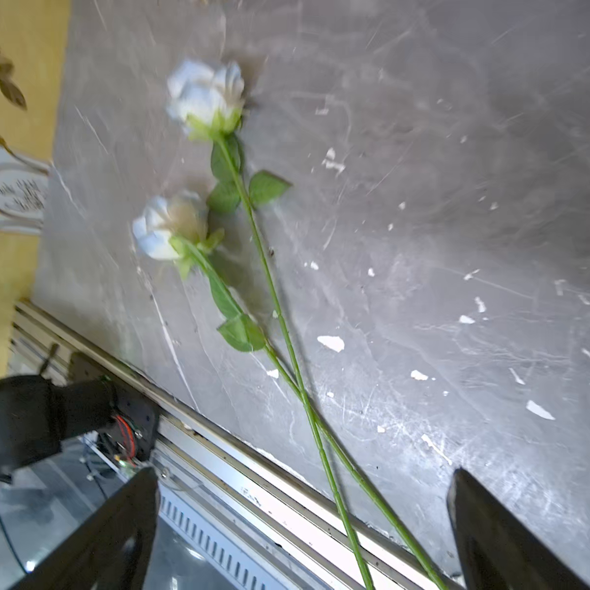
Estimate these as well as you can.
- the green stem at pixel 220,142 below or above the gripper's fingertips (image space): above
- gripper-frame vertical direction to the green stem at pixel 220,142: up
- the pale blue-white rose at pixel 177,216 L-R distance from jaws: 12.3 centimetres to the left
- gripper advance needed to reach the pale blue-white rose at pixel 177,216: 26.6 centimetres
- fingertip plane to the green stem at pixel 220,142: 31.4 centimetres
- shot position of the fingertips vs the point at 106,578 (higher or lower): higher
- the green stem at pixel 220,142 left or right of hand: left
